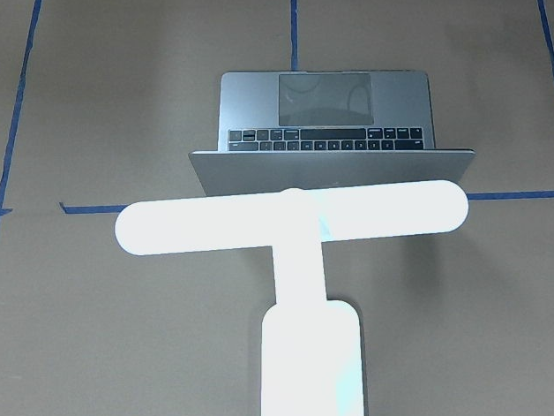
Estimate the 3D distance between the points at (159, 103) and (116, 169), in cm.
11.3
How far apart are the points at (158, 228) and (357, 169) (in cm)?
25.8
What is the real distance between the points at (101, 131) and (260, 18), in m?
0.293
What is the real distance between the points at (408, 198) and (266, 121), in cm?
42.2
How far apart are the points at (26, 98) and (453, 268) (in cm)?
65.0
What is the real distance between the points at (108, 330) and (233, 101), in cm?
34.5
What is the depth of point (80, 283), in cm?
78.1
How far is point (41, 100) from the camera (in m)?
0.881
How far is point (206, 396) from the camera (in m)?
0.735
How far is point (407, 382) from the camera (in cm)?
74.9
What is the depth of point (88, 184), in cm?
83.6
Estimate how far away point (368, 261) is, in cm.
80.9
